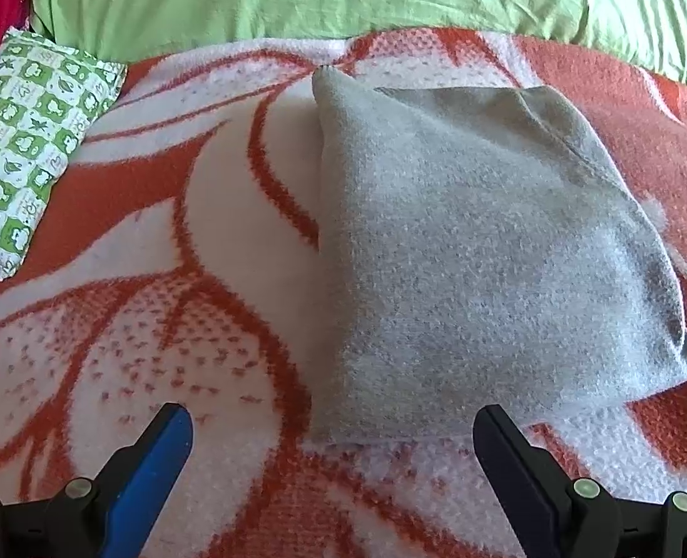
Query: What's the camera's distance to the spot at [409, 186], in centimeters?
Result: 21.3
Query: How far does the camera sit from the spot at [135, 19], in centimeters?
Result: 37.7
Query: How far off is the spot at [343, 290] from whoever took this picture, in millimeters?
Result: 185
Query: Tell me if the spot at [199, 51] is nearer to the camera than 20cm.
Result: Nope
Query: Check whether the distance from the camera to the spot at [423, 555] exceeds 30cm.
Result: Nope
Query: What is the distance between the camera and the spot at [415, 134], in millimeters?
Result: 244
